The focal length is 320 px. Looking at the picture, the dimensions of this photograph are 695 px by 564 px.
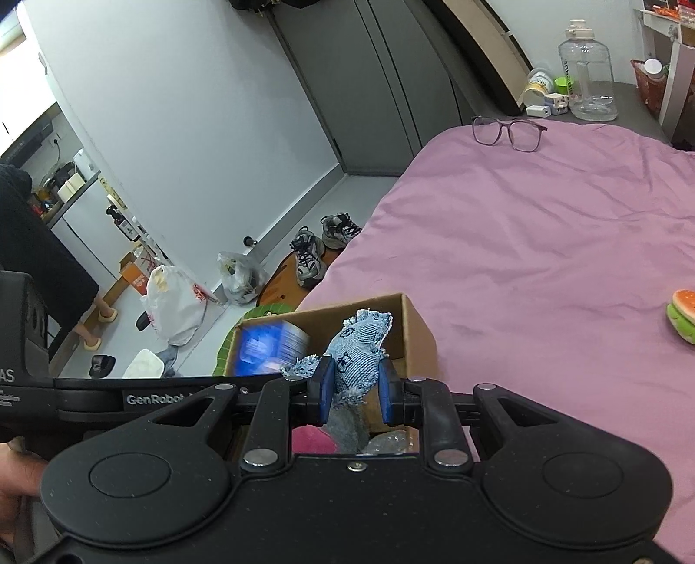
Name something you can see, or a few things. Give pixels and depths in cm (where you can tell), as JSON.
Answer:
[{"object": "box", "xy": [418, 332]}, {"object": "clear jug", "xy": [588, 73]}, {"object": "denim elephant toy", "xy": [359, 352], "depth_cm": 13.9}]

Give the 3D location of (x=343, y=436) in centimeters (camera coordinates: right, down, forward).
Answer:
(-0.9, 10.2, 20.4)

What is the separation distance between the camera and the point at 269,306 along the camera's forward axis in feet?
3.79

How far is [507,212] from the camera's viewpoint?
366 mm

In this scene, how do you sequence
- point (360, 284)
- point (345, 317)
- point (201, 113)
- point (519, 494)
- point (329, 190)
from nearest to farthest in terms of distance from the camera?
1. point (519, 494)
2. point (345, 317)
3. point (360, 284)
4. point (201, 113)
5. point (329, 190)

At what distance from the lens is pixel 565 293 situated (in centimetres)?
26.9

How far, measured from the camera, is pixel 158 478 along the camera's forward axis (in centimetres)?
4.3

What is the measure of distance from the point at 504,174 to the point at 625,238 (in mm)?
197

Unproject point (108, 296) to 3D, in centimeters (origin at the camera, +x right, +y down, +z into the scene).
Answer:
(-174.1, 7.6, 178.7)

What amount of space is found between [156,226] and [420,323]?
1183mm

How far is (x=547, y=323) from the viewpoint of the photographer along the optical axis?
0.26 metres

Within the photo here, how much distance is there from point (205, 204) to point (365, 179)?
777mm

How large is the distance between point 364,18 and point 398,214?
994 millimetres

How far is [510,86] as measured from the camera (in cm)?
58.2

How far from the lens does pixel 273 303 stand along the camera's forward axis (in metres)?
1.16

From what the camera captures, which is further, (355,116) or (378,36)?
(355,116)

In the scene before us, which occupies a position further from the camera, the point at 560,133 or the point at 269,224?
the point at 269,224

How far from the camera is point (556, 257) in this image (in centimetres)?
30.0
